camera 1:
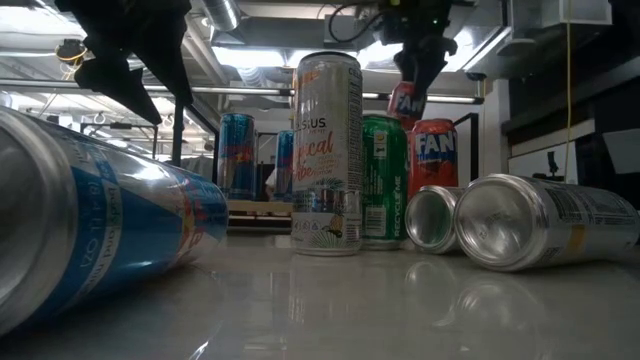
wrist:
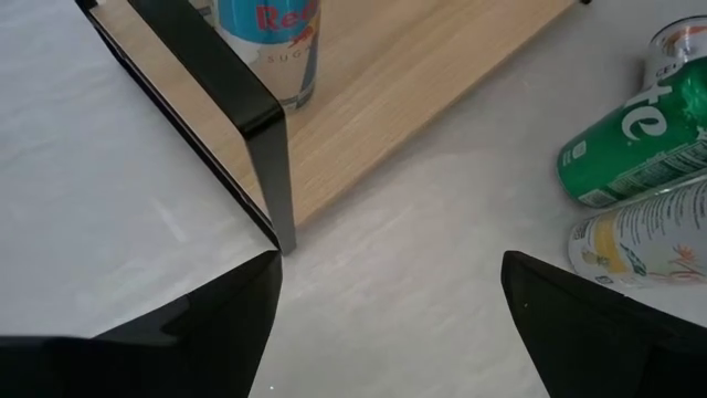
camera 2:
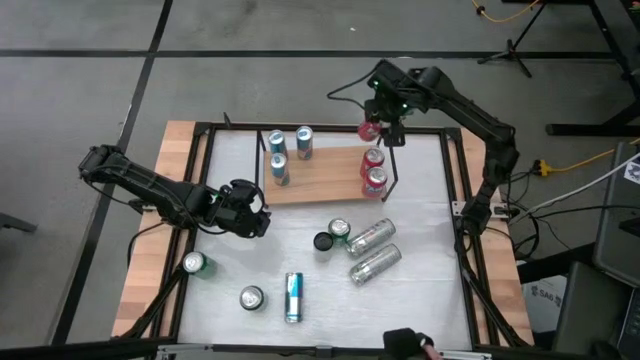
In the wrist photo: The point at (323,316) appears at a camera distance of 23.4 cm.
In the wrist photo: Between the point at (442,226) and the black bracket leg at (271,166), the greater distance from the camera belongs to the point at (442,226).
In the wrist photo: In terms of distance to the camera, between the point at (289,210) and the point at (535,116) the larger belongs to the point at (535,116).
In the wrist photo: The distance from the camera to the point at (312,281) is 23.9 cm.
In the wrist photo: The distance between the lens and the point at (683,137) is 19.9 cm.
